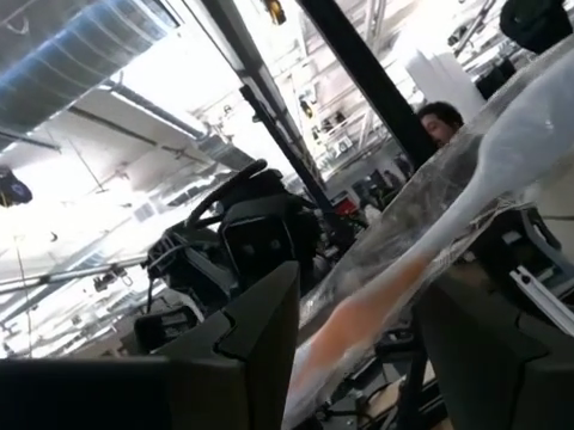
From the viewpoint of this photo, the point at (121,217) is 475.1 centimeters away.
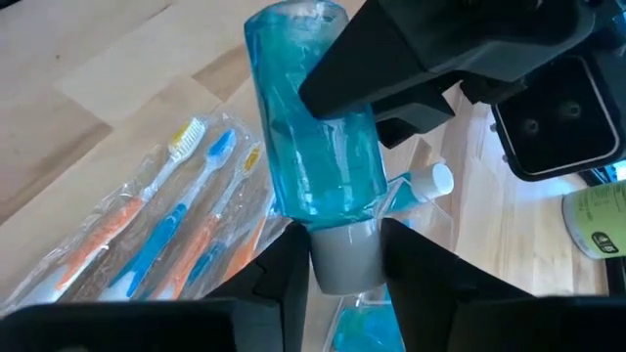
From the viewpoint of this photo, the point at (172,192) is 20.3 centimeters away.
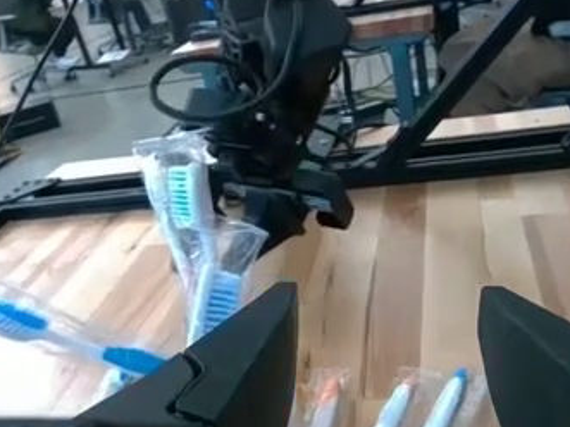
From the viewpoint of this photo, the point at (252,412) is 7.0 centimeters away.
